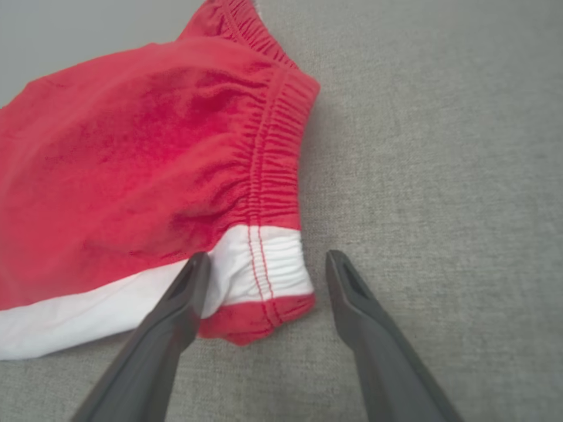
distance camera the spot at pixel (275,69)
A) 21.7 centimeters
B) 10.9 centimeters
Answer: B
checking depth order, the spot at pixel (246,38) or the spot at pixel (85,343) nearer the camera?
A) the spot at pixel (246,38)
B) the spot at pixel (85,343)
Answer: B
please estimate depth for the spot at pixel (109,116)
A) 107.2 centimeters
B) 10.9 centimeters
C) 50.0 centimeters
D) 23.3 centimeters
Answer: B
From the viewpoint of this shot, is the garment @ (123,164) under 20 centimeters away?
A) No
B) Yes
Answer: B
Given 8 centimeters, is the spot at pixel (454,214) nearer the camera than that?
A) Yes
B) No
Answer: B
